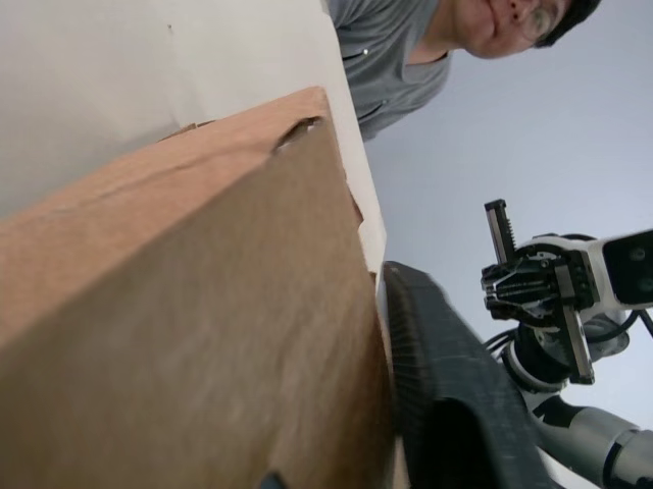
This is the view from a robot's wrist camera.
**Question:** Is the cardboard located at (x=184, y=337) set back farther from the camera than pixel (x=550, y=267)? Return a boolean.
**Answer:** False

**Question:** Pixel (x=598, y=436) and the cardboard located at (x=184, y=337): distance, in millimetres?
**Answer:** 428 mm

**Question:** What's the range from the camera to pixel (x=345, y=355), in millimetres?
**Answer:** 62 mm

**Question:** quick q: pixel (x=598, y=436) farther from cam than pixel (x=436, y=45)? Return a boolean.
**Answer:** False

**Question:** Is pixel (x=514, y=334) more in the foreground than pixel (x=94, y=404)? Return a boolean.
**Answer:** False

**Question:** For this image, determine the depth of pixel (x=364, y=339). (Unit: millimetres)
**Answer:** 67 mm

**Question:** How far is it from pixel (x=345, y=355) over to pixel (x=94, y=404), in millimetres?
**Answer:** 35 mm

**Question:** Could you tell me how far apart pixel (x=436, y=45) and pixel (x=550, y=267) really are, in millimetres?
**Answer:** 765 mm

